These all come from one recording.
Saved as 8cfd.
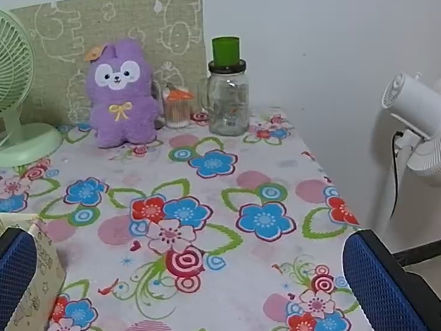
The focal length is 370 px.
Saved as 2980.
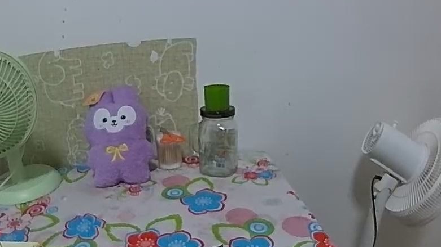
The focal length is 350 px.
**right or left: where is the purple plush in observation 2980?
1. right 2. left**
2

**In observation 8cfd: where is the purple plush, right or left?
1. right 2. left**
2

